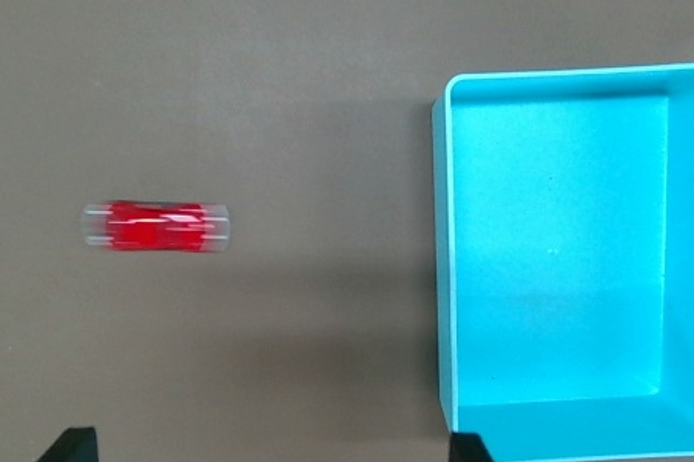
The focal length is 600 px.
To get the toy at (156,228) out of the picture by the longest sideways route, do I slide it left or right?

Right.

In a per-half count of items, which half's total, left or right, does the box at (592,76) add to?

Right.

